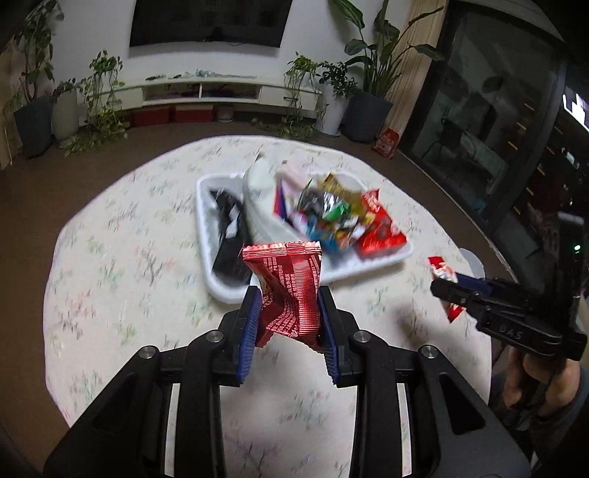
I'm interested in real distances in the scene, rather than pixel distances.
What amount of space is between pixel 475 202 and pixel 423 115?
131.7 centimetres

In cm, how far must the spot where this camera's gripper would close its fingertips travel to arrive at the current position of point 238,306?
12.4

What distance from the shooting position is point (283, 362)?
198 millimetres

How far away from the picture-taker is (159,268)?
235 millimetres

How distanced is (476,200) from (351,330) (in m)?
3.07

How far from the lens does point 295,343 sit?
0.22m

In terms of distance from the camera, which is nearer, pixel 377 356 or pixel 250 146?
pixel 377 356

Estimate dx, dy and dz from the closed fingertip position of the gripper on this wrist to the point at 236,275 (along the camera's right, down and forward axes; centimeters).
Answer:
(-5.2, 0.6, 9.6)

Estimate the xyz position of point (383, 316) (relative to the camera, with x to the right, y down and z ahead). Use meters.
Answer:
(0.123, 0.104, 0.261)

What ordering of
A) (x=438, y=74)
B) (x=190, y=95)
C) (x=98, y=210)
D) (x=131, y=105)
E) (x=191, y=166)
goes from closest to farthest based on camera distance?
(x=98, y=210) → (x=191, y=166) → (x=131, y=105) → (x=190, y=95) → (x=438, y=74)

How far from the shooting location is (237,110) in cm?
184.9

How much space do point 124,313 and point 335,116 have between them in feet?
7.93

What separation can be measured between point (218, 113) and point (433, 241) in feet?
6.51

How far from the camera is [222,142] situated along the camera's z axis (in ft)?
1.57

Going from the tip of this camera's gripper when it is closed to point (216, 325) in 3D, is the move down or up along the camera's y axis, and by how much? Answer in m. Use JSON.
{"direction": "down", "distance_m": 0.057}

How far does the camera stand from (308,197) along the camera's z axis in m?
0.30

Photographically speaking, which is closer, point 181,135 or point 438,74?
point 181,135

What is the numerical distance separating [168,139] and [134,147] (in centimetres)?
27.5

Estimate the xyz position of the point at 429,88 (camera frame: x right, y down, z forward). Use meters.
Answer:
(1.849, -1.924, 2.040)

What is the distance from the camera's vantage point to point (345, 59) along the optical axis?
5.957ft

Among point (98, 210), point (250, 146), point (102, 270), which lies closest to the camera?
point (102, 270)

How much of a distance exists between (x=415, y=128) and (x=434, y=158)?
486mm

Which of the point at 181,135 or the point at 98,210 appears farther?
the point at 181,135

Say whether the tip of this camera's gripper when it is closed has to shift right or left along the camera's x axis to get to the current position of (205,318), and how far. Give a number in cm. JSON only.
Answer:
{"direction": "left", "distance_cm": 8.4}

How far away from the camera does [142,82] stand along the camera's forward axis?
1213 millimetres

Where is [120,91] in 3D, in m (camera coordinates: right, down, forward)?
(-1.276, -1.113, 1.109)

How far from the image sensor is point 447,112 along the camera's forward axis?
6.897 ft
